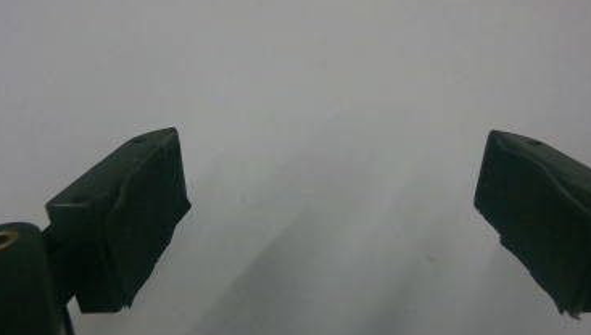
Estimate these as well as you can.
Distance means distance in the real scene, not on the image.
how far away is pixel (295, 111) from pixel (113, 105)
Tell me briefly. Just about 90 mm.
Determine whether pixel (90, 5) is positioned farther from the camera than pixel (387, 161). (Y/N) Y
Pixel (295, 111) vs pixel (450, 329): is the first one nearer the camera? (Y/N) N
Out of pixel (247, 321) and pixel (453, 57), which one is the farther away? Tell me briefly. Farther: pixel (453, 57)
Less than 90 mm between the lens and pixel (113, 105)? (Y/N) N
